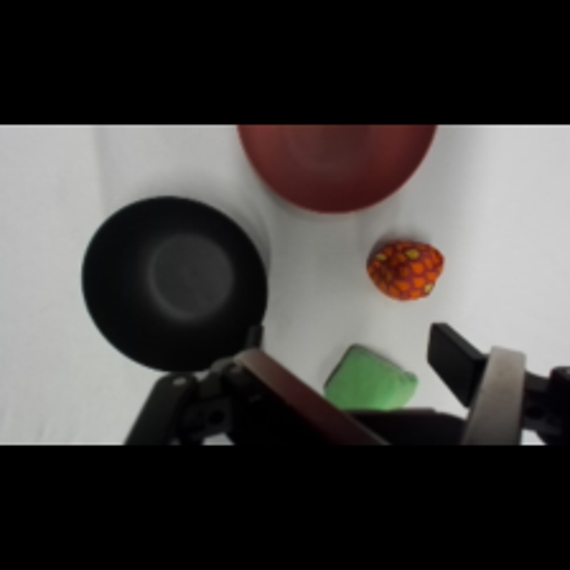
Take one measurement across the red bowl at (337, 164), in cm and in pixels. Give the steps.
True size ≈ 14.6 cm
Edge pixels: (255, 169), (416, 169)
Size in the image = 416 − 255 = 161 px
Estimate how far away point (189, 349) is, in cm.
33.7
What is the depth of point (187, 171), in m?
0.326
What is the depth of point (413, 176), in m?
0.331
